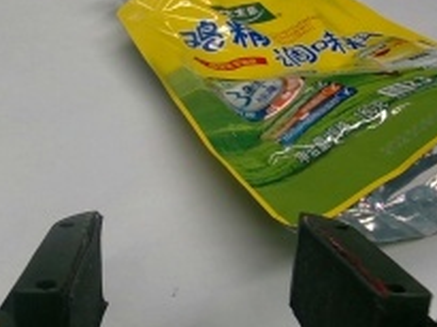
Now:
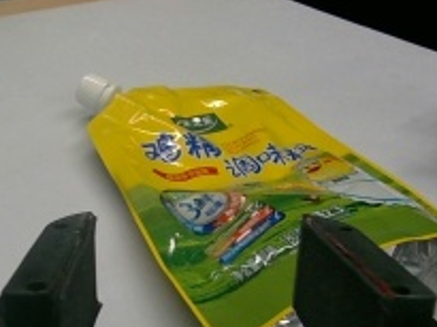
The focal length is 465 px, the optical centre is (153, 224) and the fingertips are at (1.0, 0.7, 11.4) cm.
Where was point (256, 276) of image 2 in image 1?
[326, 156]
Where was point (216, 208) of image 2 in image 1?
[269, 93]
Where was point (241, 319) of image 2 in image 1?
[311, 201]
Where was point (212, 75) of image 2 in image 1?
out of view
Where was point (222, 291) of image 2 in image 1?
[285, 174]
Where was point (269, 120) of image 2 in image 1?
[324, 9]
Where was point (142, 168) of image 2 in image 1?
[182, 54]
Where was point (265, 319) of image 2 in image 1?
[341, 200]
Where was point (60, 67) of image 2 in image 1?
out of view
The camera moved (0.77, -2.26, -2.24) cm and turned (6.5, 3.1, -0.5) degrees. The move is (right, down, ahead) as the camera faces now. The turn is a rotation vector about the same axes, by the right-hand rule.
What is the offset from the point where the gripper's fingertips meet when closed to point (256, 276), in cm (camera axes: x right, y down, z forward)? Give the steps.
In image 1: (326, 156)
Lens distortion: small
Corrected for the turn = (326, 156) rotated by (-6.5, -3.1, 0.5) degrees = (297, 211)
Parallax in y = 211 - 276 = -65 px
Pixels from centre = 211 - 224 = -13 px
Depth = (focal length * move down - pixels from centre * move ahead) / parallax = (465 * (-2.26) - (-13) * (-2.24)) / (-65) = (-1050.9 - 29.12) / (-65) = -1080.02 / (-65) = 16.6 cm
Right of the camera = (x - centre x) * depth / focal length = (256 - 153) * 16.6 / 465 = 3.7 cm
Down from the camera = (y - centre y) * depth / focal length = (276 - 224) * 16.6 / 465 = 1.9 cm
Offset = (right, down, depth) - fingertips = (3.7, 1.9, 16.6) - (1.0, 0.7, 11.4) = (2.7, 1.2, 5.2) cm
If I closed now, would that point be between the fingertips? no
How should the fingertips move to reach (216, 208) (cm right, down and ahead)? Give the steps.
In image 1: (269, 93)
Lens distortion: small
Corrected for the turn = (269, 93) rotated by (-6.5, -3.1, 0.5) degrees = (241, 150)
Parallax in y = 150 - 208 = -58 px
Pixels from centre = 150 - 224 = -74 px
Depth = (focal length * move down - pixels from centre * move ahead) / parallax = (465 * (-2.26) - (-74) * (-2.24)) / (-58) = (-1050.9 - 165.76) / (-58) = -1216.66 / (-58) = 21.0 cm
Right of the camera = (x - centre x) * depth / focal length = (216 - 153) * 21.0 / 465 = 2.8 cm
Down from the camera = (y - centre y) * depth / focal length = (208 - 224) * 21.0 / 465 = -0.7 cm
Offset = (right, down, depth) - fingertips = (2.8, -0.7, 21.0) - (1.0, 0.7, 11.4) = (1.8, -1.4, 9.6) cm
If I closed now, would that point be between the fingertips? no
